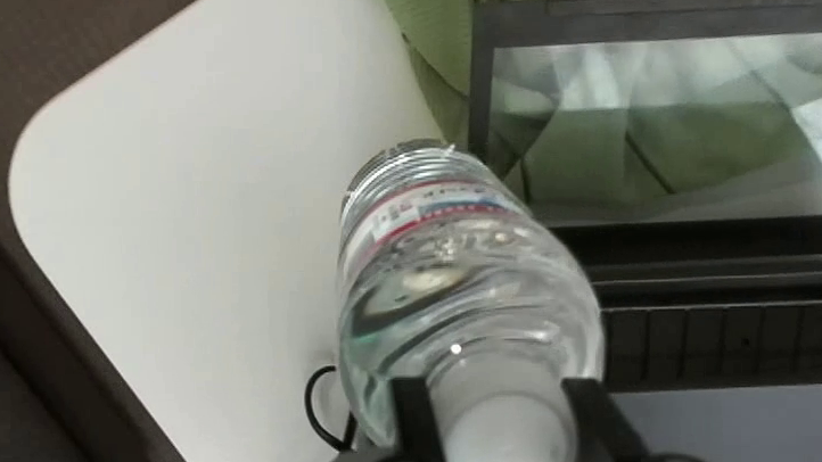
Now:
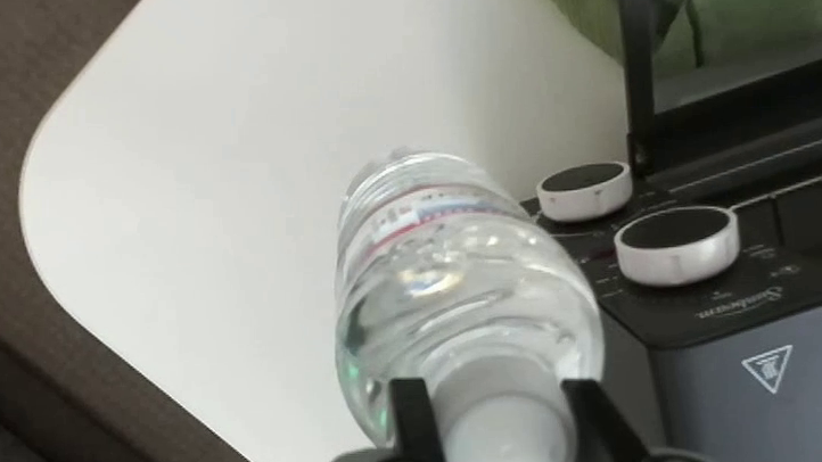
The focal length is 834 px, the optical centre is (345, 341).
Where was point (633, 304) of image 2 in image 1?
hidden
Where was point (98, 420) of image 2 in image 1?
[57, 324]
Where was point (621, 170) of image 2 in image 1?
hidden
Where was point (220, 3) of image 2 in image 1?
[193, 61]
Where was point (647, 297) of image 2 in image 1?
hidden
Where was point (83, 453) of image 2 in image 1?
[34, 349]
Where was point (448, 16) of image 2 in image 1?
[358, 115]
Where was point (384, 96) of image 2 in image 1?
[298, 158]
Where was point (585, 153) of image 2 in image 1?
hidden
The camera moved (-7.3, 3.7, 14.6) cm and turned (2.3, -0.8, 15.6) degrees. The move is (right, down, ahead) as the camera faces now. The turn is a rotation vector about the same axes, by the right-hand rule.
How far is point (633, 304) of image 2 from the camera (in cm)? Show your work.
Match in image 1: hidden, so can't triangulate
Estimated depth ≈ 29.4 cm
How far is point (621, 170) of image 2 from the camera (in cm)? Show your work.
Match in image 1: hidden, so can't triangulate
Estimated depth ≈ 37.4 cm
